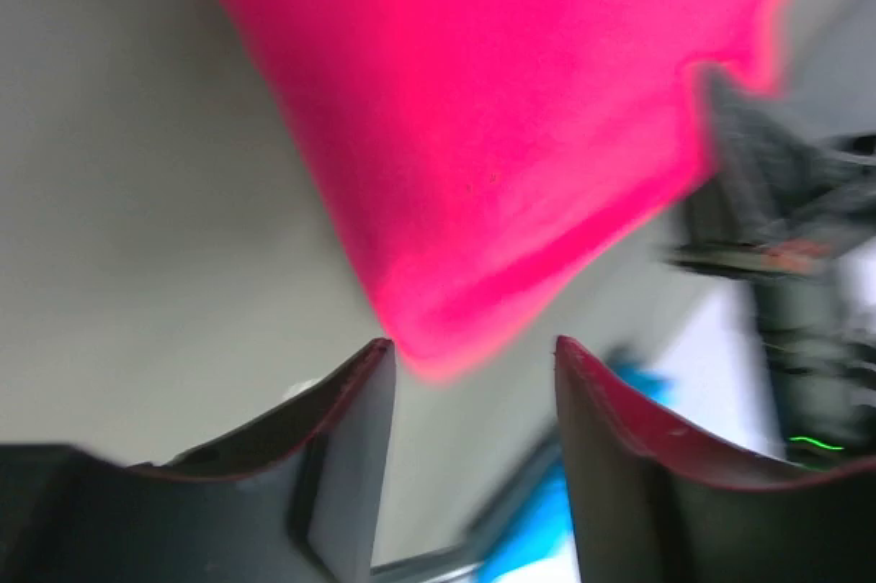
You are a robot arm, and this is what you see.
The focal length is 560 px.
fingertips to the pink cloth at x=481, y=85, forward component along the tool axis only? 79 mm.
Is the gripper's aim off the pink cloth at x=481, y=85 by no more than 50 mm? True or false? True.
